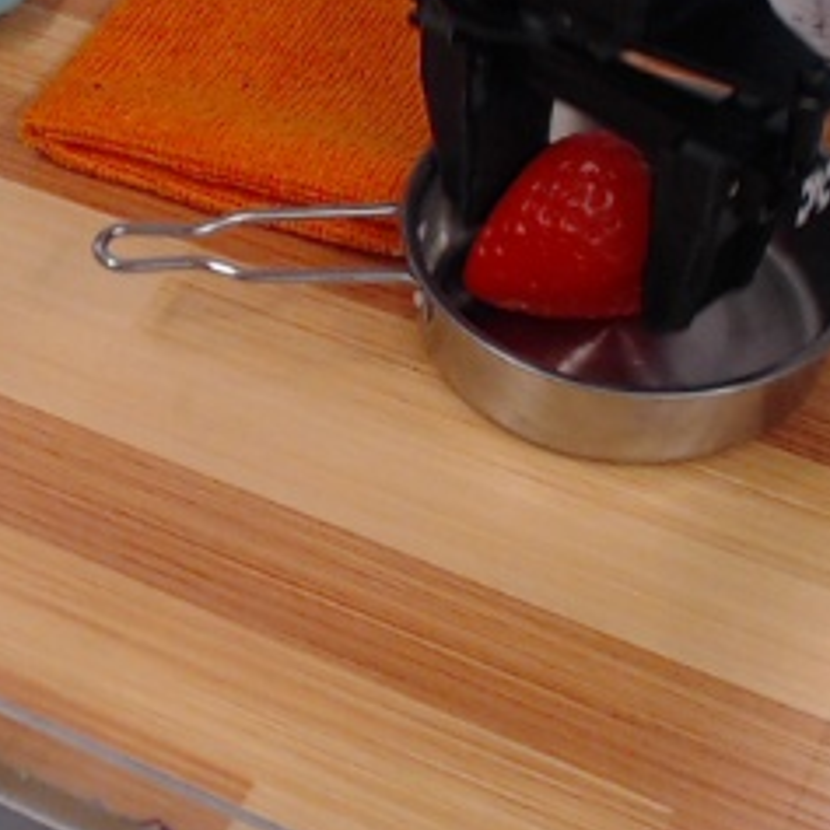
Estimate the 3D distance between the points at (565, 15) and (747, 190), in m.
0.049
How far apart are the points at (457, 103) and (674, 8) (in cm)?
5.7
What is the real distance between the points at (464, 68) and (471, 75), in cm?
0.2
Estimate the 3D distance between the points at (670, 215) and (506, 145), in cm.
5.9
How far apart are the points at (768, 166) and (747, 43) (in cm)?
2.4
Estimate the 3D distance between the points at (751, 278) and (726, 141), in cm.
4.8
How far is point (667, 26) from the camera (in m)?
0.410
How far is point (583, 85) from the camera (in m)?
0.434
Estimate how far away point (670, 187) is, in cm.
41.3
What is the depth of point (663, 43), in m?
0.405
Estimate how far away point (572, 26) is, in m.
0.415
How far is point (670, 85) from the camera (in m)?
0.426
